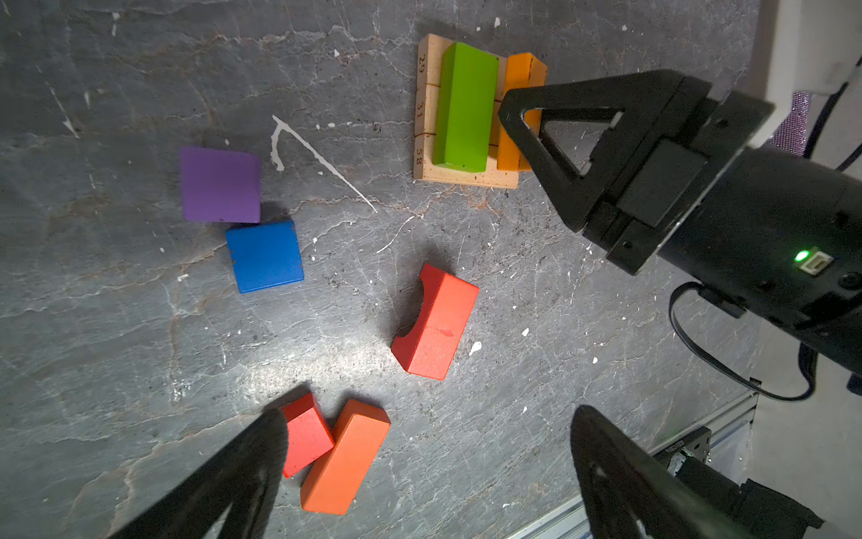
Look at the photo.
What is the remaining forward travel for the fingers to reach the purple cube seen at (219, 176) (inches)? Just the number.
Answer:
3.0
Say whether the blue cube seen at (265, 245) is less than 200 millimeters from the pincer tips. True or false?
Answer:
True.
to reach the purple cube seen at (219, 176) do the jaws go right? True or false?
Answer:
False.
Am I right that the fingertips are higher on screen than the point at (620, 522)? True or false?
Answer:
True.
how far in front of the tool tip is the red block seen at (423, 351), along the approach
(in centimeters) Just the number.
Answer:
7.7
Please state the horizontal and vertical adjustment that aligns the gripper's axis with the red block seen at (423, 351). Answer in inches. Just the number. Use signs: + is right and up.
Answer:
[-0.1, -1.6]
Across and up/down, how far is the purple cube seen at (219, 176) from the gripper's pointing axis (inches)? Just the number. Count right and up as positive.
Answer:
[-3.6, 2.2]
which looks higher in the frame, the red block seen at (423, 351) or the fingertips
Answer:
The red block seen at (423, 351).
